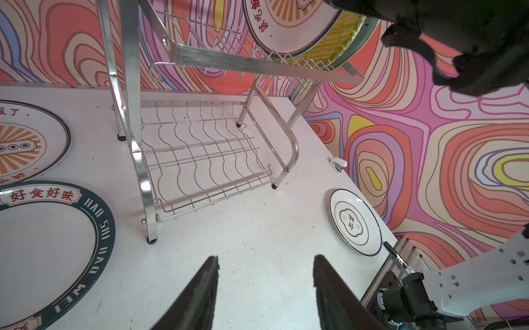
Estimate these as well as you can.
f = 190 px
how much left or right till im lined up with the green-lettered plate at column 56, row 243 That's 30.4 centimetres left.
Estimate how much forward motion is left before the fingertips come level with the green-lettered plate at column 56, row 243. I'd say 13.4 centimetres.
